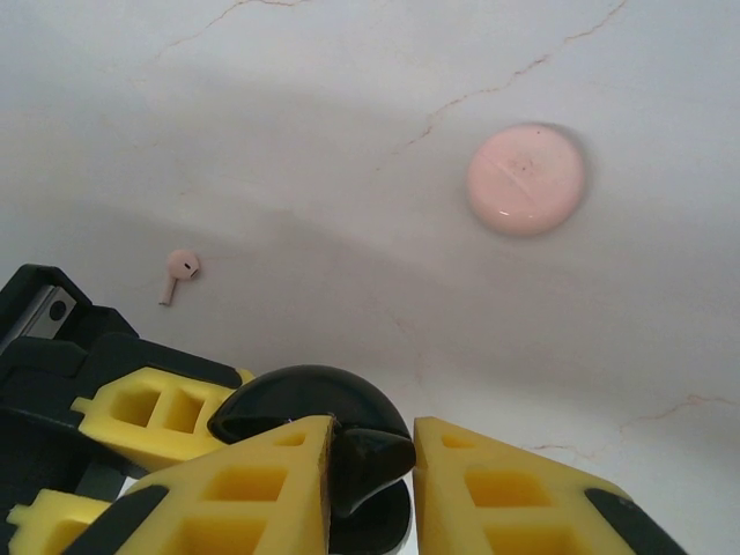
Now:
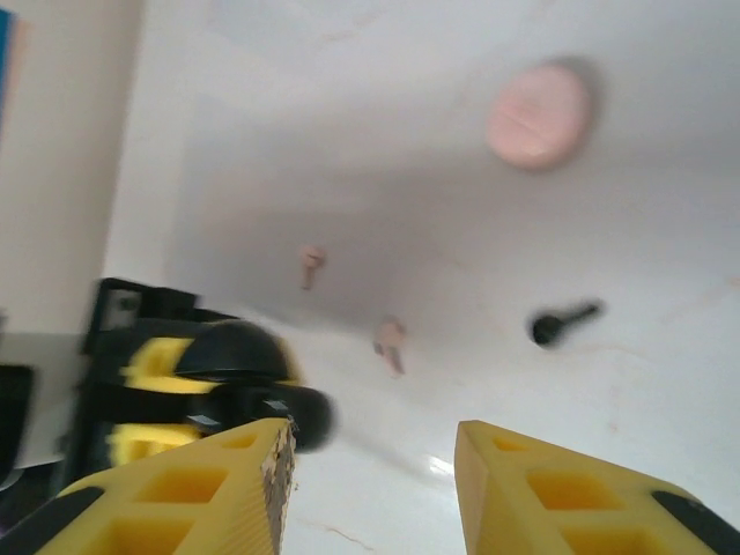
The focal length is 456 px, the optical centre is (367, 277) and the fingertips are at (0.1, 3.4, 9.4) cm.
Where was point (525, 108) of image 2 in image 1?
[521, 165]
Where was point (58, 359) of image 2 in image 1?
out of view
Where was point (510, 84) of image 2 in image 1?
[504, 135]
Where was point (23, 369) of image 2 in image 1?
out of view
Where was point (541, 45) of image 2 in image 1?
[529, 106]
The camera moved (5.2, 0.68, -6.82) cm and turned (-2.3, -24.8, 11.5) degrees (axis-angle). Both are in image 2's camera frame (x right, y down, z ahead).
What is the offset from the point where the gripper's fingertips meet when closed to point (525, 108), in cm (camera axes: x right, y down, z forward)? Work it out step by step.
Match in image 1: (521, 165)
Lens distortion: small
Corrected for the turn = (521, 165) rotated by (2.3, 24.8, -11.5) degrees = (762, 48)
Shift in x = 762 − 525 = 237 px
Pixels from centre = 762 − 367 = 395 px
Depth = (focal length × move right − pixels from centre × move ahead) / shift = (456 × 5.2 − 395 × (-6.82)) / 237 = (2371.2 − (-2693.9)) / 237 = 5065.1 / 237 = 21.4 cm
Right of the camera = (x − centre x) × depth / focal length = (525 − 367) × 21.4 / 456 = 7.4 cm
Down from the camera = (y − centre y) × depth / focal length = (108 − 277) × 21.4 / 456 = -7.9 cm
Offset = (right, down, depth) − fingertips = (7.4, -7.9, 21.4) − (0.1, 3.4, 9.4) = (7.3, -11.3, 12.0) cm
Would the fingertips close on that exact spot? no
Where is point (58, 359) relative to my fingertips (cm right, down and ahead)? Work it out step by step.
Match in image 1: out of view, so can't triangulate
Estimated depth ≈ 18.1 cm
Right of the camera = (x − centre x) × depth / focal length = (58 − 367) × 18.1 / 456 = -12.3 cm
Down from the camera = (y − centre y) × depth / focal length = (359 − 277) × 18.1 / 456 = 3.3 cm
Offset = (right, down, depth) − fingertips = (-12.3, 3.3, 18.1) − (0.1, 3.4, 9.4) = (-12.4, -0.1, 8.7) cm
Would the fingertips close on that exact spot? no
